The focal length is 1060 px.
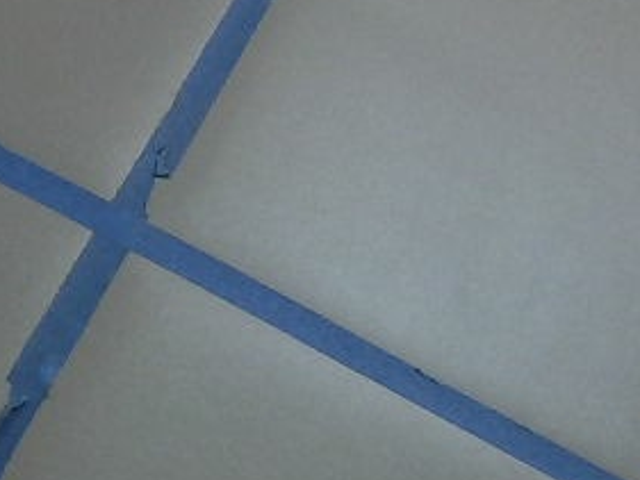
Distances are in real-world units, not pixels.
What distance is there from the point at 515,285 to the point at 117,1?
140 millimetres

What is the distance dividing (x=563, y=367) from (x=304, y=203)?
87mm

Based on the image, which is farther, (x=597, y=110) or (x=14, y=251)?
(x=597, y=110)

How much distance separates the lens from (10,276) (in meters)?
0.251

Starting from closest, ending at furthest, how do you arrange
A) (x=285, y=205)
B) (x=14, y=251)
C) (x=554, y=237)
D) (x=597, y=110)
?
(x=14, y=251)
(x=285, y=205)
(x=554, y=237)
(x=597, y=110)

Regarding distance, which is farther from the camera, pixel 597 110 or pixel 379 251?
pixel 597 110

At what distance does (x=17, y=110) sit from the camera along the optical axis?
0.897ft

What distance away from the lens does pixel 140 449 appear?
0.243 m

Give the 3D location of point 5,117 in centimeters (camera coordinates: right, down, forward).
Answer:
(-8.1, -3.2, 27.1)

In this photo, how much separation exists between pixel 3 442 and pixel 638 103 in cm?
24.0

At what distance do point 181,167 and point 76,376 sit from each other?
0.223ft

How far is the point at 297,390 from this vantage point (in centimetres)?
26.7

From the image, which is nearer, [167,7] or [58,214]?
[58,214]

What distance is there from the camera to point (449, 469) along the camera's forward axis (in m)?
0.272

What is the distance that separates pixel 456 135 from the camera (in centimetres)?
32.8

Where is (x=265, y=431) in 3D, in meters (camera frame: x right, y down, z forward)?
(-0.013, 0.047, 0.258)

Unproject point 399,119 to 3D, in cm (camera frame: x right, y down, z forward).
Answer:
(2.4, -3.6, 32.3)

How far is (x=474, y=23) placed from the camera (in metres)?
0.354

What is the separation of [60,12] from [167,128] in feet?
0.147

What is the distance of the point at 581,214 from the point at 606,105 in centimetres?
4.8

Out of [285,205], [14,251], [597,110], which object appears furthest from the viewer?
[597,110]

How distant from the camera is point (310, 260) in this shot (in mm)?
287

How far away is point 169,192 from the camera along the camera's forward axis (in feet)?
0.917
